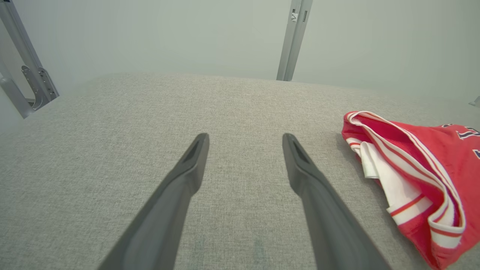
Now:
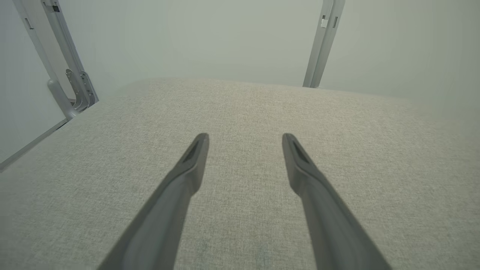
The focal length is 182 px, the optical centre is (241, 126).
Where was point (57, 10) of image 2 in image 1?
[7, 1]
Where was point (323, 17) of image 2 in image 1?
[293, 11]
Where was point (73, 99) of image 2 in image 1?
[32, 98]
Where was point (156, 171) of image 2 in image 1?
[112, 169]
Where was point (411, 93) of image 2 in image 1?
[376, 85]
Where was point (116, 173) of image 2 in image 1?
[68, 174]
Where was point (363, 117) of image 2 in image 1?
[328, 107]
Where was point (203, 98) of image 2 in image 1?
[169, 92]
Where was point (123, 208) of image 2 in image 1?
[74, 210]
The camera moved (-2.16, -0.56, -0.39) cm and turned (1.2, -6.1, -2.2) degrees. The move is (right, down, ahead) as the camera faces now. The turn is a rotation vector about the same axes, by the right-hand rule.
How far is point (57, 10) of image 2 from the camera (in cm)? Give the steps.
Same point in image 1: (7, 1)
Lens distortion: too large to triangulate
Estimated depth ≈ 67.3 cm
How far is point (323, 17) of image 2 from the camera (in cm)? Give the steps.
Same point in image 1: (293, 11)
Lens distortion: small
With the camera's turn undone = (293, 11) rotated by (-1.2, 6.1, 2.2) degrees = (318, 14)
Shift in x = 318 − 323 = -5 px, too small to triangulate
Estimated depth ≈ 61.4 cm
